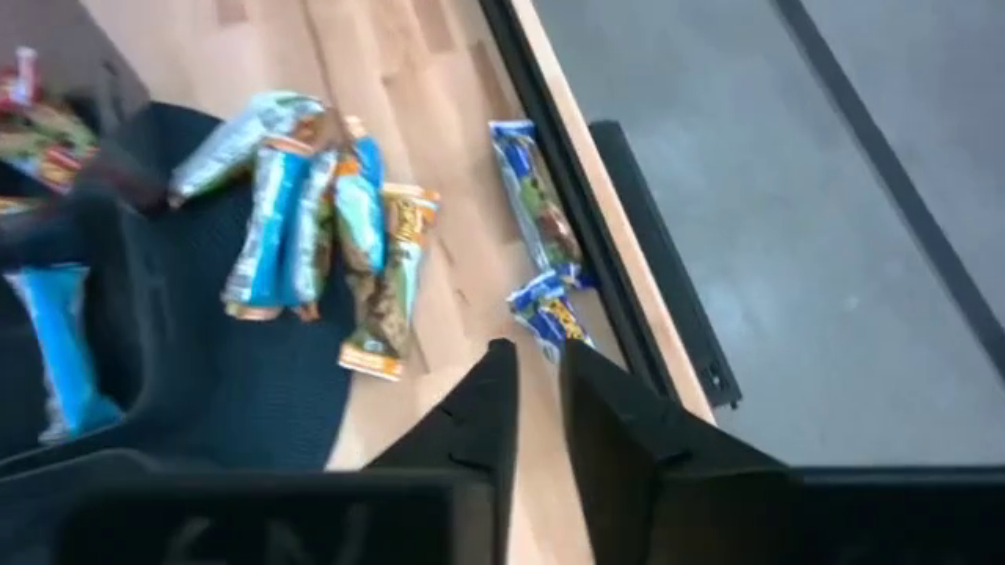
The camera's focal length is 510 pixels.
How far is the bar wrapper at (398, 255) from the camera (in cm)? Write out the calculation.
True size ≈ 13.0 cm
Endpoints: (368, 372), (416, 187)
Size in the image = √((416 - 368)² + (372 - 187)²) = 191 px
Distance = focal length · true size / size in the image = 510 · 13.0 / 191 = 34.7 cm
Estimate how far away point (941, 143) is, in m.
1.401
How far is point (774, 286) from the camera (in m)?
1.260
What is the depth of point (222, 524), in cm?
3.4
